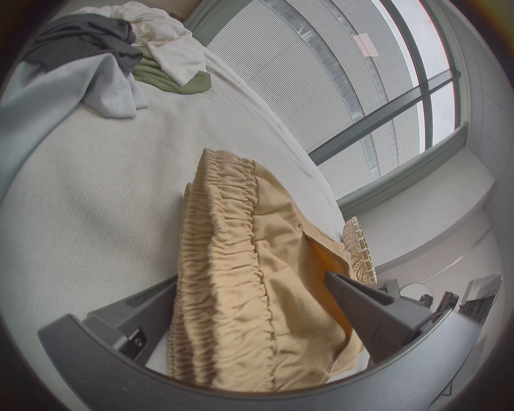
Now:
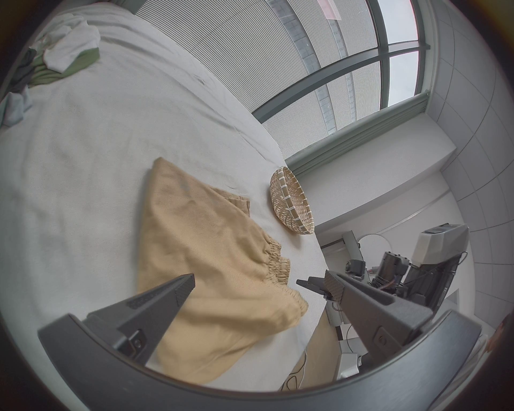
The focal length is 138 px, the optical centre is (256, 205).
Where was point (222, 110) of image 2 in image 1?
[300, 158]
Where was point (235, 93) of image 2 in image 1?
[295, 136]
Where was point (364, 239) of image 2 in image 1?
[407, 288]
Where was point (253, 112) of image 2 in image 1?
[309, 154]
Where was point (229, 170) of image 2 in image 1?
[322, 222]
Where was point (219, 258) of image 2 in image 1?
hidden
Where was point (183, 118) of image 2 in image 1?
[289, 169]
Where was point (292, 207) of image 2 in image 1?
[367, 259]
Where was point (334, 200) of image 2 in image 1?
[382, 246]
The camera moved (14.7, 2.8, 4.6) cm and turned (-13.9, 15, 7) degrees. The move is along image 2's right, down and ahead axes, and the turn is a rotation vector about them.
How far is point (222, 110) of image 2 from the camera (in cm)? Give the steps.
In image 1: (300, 158)
Lens distortion: too large to triangulate
Estimated depth: about 48.0 cm
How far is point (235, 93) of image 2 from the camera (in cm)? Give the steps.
In image 1: (295, 136)
Lens distortion: too large to triangulate
Estimated depth: about 97.1 cm
